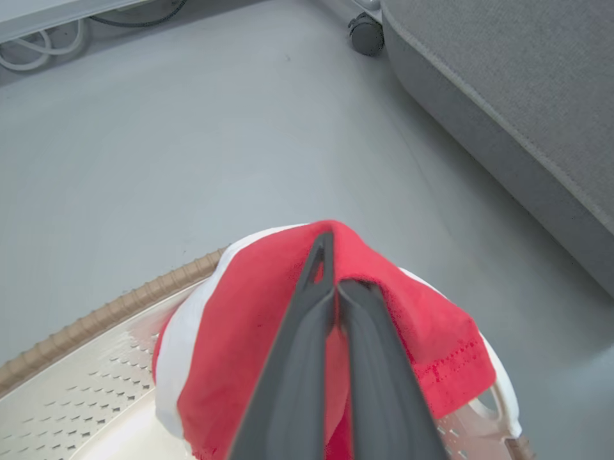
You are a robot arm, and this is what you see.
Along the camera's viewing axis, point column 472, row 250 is 378 millimetres out.
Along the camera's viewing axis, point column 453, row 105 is 308 millimetres out.
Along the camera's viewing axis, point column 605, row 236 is 247 millimetres out.
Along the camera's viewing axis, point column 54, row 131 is 375 millimetres out.
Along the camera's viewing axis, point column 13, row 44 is 386 millimetres out.
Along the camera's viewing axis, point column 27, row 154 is 360 millimetres out.
